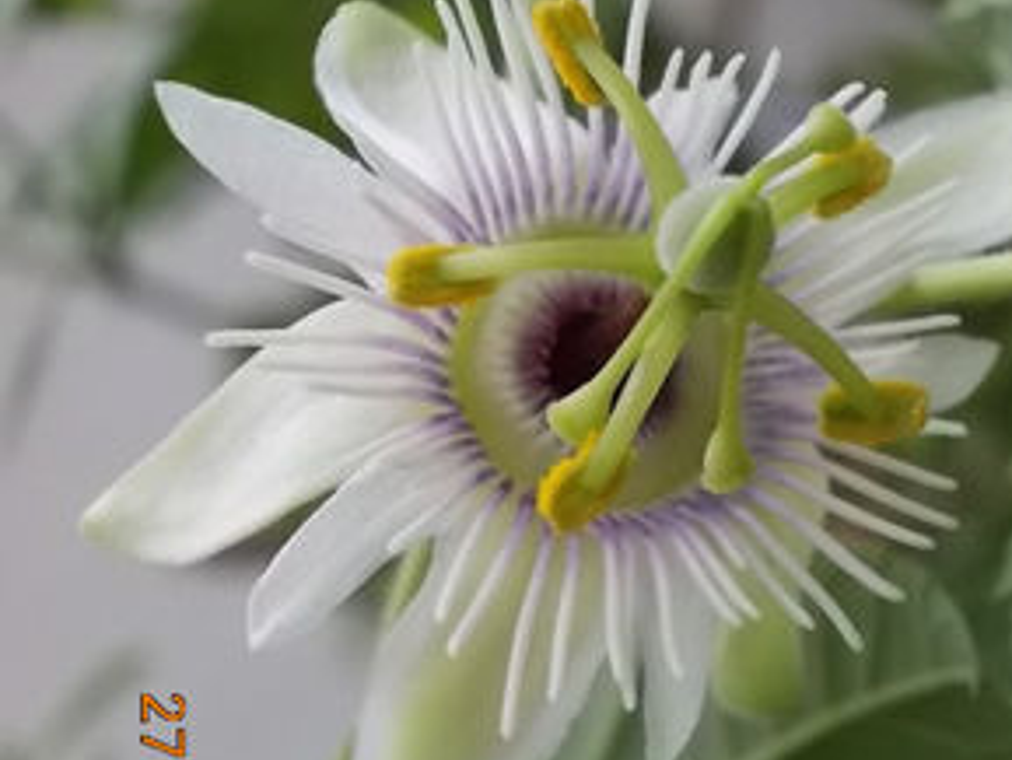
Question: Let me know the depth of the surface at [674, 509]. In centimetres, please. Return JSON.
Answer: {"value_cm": 20.2}

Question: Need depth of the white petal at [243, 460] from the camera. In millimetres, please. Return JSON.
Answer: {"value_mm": 198}

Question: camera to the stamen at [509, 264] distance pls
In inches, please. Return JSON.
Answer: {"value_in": 7.5}

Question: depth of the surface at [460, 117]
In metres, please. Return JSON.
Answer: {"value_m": 0.199}

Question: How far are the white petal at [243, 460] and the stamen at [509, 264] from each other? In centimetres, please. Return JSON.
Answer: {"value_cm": 2.1}

